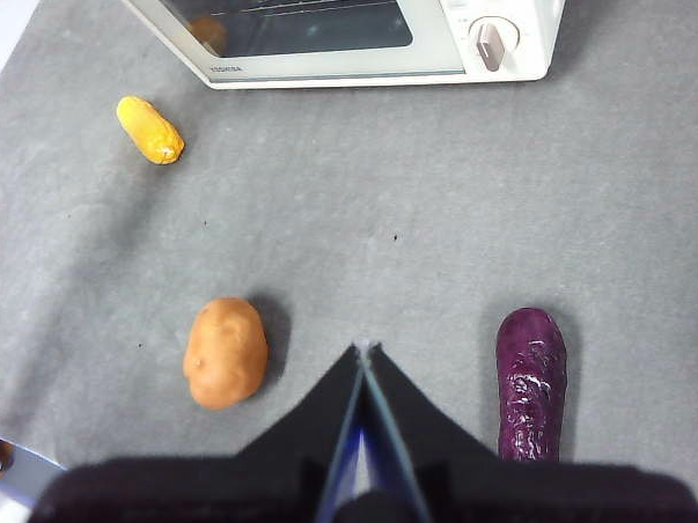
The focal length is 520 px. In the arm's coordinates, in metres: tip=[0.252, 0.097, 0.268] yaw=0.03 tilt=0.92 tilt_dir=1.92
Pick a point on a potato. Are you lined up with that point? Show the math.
Potato: pixel (226, 355)
Going straight down, the gripper lands at: (509, 466)
Offset right in the picture ≈ -0.197 m
Offset up in the picture ≈ 0.080 m
Picture right, in the arm's axes = (cos(yaw), sin(yaw)) = (cos(0.03), sin(0.03)) = (1.000, 0.030)
Picture up, in the arm's axes = (-sin(yaw), cos(yaw)) = (-0.030, 1.000)
Move = offset right × picture right + offset up × picture up = -0.197 × (1.000, 0.030) + 0.080 × (-0.030, 1.000) = (-0.199, 0.074) m
Goal = tip + move = (0.252, 0.097) + (-0.199, 0.074) = (0.053, 0.171) m
Distance to move = √((-0.199)² + 0.074²) = 0.212 m
Lined up (within 0.02 m)? 0.212 ≥ 0.02, so no
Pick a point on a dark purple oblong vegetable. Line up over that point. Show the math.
Dark purple oblong vegetable: pixel (533, 356)
Going straight down, the gripper lands at: (509, 466)
Offset right in the picture ≈ 0.028 m
Offset up in the picture ≈ 0.057 m
Picture right, in the arm's axes = (cos(yaw), sin(yaw)) = (cos(0.03), sin(0.03)) = (1.000, 0.030)
Picture up, in the arm's axes = (-sin(yaw), cos(yaw)) = (-0.030, 1.000)
Move = offset right × picture right + offset up × picture up = 0.028 × (1.000, 0.030) + 0.057 × (-0.030, 1.000) = (0.026, 0.058) m
Goal = tip + move = (0.252, 0.097) + (0.026, 0.058) = (0.278, 0.155) m
Distance to move = √(0.026² + 0.058²) = 0.064 m
Lined up to begin with (within 0.02 m)? 0.064 ≥ 0.02, so no
